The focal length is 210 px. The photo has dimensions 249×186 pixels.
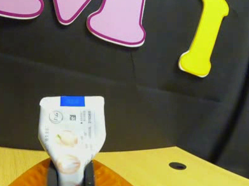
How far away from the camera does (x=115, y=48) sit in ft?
1.395

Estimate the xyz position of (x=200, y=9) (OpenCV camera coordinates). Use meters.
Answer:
(0.243, -0.269, 0.539)

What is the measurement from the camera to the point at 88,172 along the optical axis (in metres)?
0.111

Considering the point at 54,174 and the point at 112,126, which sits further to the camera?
the point at 112,126

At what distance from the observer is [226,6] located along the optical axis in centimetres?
60.6

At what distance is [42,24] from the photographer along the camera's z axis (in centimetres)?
32.6

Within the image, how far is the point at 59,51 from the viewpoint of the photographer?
36.4cm

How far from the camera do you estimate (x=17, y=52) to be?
0.323 m

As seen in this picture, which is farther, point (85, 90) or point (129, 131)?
point (129, 131)

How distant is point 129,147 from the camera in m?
0.574

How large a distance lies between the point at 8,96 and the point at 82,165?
31.0 centimetres

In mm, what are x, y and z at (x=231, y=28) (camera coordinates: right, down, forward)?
(416, -251, 654)

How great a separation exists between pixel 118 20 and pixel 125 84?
16.5cm

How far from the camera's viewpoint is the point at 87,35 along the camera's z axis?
1.251ft

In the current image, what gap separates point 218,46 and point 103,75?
44.0 centimetres

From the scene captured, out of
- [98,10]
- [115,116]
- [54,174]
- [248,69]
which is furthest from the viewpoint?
[248,69]

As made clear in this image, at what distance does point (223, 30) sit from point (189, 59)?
0.220 metres
